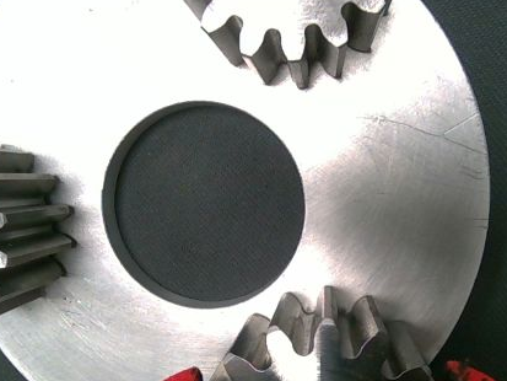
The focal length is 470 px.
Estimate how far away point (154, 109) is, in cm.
11.3
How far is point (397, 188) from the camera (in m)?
0.112
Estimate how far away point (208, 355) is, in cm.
12.3
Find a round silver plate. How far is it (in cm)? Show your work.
Pixel: (85, 51)
Edges: (67, 203), (477, 114)
Size in pixels = √((477 − 67)² + (203 − 114)²) = 420 px
True size ≈ 10.2 cm
Depth = focal length × true size / size in pixels = 470 × 10.2 / 420 = 11.4 cm
